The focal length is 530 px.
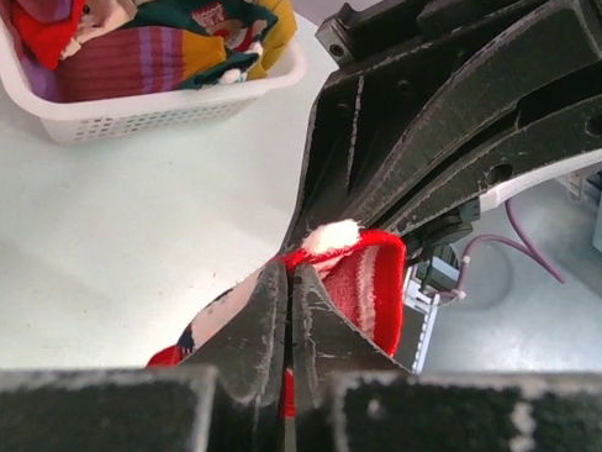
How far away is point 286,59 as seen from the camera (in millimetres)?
502

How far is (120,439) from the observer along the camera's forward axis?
3.2 centimetres

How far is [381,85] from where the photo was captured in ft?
0.601

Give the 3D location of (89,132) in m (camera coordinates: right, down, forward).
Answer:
(-0.185, -0.082, 0.458)

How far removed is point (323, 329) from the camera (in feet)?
0.316

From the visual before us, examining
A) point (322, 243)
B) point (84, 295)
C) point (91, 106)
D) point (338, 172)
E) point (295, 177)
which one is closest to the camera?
point (322, 243)

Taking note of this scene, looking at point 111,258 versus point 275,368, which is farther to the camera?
point 111,258

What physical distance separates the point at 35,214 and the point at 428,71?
384 mm

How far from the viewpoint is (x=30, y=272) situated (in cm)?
42.5

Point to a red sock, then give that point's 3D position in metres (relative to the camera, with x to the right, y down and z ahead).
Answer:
[374, 283], at (0.022, 0.017, 0.161)

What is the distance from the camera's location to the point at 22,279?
0.420 metres

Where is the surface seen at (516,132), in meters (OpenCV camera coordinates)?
(0.066, -0.029, 0.162)

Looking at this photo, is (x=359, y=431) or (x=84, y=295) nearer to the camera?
(x=359, y=431)

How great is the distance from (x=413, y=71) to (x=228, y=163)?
0.388 m

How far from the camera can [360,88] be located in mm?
185

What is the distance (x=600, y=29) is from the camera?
0.143 meters

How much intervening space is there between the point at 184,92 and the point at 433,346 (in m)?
0.350

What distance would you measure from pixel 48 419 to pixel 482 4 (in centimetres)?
16.0
